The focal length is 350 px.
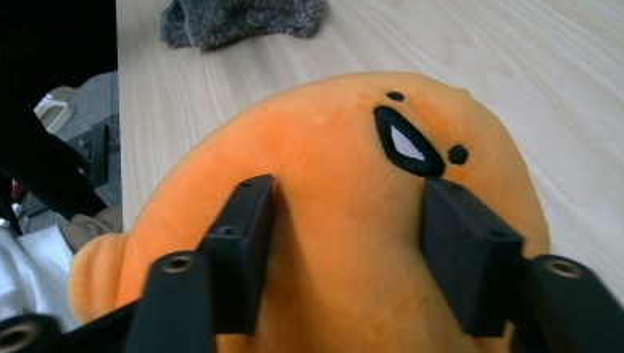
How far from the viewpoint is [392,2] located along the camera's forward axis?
27.8cm

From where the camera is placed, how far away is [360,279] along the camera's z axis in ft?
0.285

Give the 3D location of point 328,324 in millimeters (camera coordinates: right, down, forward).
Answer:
(4, 36, 85)

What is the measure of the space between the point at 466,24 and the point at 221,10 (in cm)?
18.5

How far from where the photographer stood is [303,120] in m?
0.101

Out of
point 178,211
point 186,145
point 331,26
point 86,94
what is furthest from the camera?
point 86,94

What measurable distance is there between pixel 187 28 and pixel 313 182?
0.252 m

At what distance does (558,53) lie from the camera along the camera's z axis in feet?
0.692

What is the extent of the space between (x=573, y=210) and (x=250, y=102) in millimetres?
205

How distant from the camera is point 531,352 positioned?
0.062m

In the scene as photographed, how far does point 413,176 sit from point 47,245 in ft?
1.171

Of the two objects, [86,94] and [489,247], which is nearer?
[489,247]

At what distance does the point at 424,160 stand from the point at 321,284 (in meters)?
0.045

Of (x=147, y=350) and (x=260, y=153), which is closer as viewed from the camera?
(x=147, y=350)

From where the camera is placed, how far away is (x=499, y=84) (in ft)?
0.688

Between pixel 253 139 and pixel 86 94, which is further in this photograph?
pixel 86 94

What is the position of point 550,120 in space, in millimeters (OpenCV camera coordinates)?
(129, -31, 189)

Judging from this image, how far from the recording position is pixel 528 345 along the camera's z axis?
63 mm

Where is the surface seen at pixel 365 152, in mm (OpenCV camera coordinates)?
(14, -7, 95)

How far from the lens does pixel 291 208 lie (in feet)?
0.311

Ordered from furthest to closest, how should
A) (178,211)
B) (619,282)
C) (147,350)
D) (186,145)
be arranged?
1. (186,145)
2. (619,282)
3. (178,211)
4. (147,350)

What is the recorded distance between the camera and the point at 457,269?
0.077 meters

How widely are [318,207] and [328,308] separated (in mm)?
26
